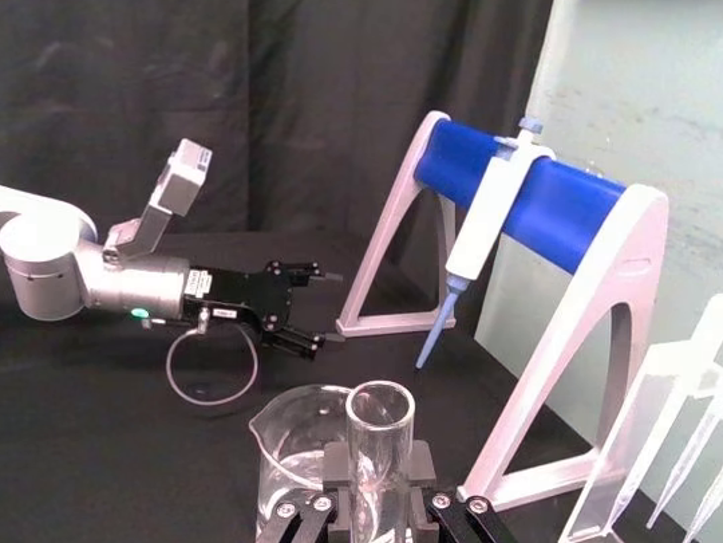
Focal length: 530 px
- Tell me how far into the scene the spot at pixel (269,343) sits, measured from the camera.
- I'd say 47.6 cm.
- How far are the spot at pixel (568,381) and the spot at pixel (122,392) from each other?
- Estimated: 74.4 cm.
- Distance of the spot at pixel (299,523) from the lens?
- 13.0 cm from the camera.
